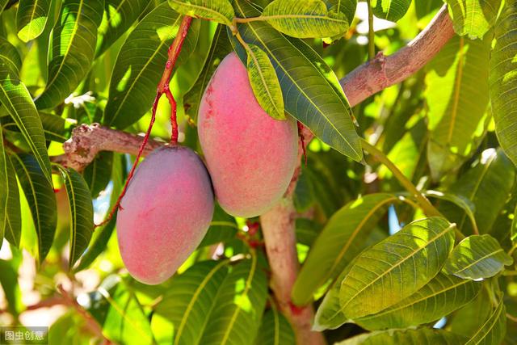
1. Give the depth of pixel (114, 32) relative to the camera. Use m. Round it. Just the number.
0.90
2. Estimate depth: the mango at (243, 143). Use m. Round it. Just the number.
0.76
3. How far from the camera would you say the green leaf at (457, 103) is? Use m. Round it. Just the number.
1.02
